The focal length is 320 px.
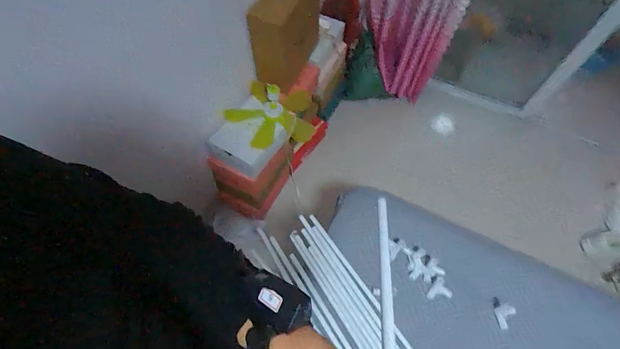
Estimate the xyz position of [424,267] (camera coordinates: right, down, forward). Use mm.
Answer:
(326, 266, 904)

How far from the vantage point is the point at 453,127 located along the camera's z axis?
2137mm

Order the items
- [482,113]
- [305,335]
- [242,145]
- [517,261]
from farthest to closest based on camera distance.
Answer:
[482,113], [242,145], [517,261], [305,335]

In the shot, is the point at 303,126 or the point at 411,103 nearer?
the point at 303,126

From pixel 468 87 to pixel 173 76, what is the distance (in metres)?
1.771

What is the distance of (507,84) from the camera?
1.982 metres

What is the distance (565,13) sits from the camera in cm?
166.2

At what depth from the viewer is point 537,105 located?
1.937 m

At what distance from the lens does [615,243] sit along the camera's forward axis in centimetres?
151.5

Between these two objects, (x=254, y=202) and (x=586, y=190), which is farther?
(x=586, y=190)

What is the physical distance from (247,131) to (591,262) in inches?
66.38

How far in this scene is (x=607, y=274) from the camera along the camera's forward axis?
55.65 inches

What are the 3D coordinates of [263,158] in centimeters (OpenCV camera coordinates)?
(-17.9, -6.0, 121.3)

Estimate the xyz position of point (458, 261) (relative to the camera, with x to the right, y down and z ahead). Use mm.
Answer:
(443, 259, 943)

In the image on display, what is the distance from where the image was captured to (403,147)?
2206 millimetres

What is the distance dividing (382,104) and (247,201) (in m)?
1.190

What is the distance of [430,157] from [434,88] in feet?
1.525

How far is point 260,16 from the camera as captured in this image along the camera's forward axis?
114.0cm

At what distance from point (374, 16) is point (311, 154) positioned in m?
0.846

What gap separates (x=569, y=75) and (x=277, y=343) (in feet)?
7.300

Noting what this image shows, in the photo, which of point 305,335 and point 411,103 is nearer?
point 305,335

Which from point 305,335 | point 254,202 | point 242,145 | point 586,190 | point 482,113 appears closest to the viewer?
point 305,335

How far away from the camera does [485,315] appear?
0.864 m
